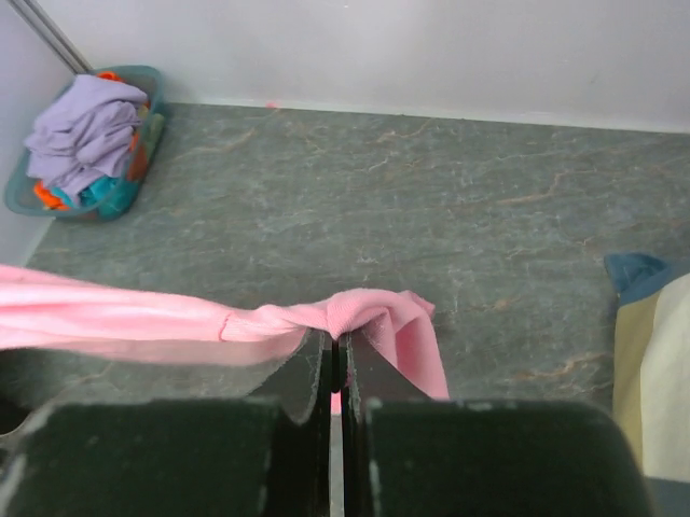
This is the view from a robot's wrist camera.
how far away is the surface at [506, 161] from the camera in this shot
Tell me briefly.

Looking through the camera, the surface at [506, 161] is about 0.687 metres away.

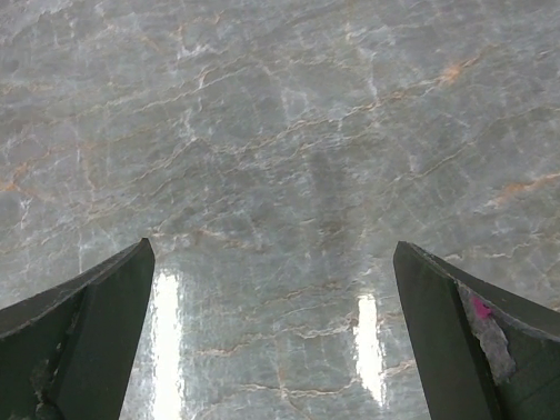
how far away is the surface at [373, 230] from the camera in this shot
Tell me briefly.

Looking through the camera, the surface at [373, 230] is about 0.320 metres away.

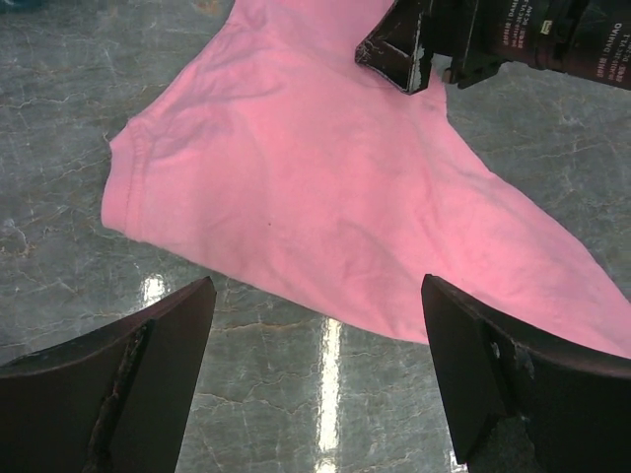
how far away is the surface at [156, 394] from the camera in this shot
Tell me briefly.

Looking through the camera, the surface at [156, 394] is about 0.098 metres away.

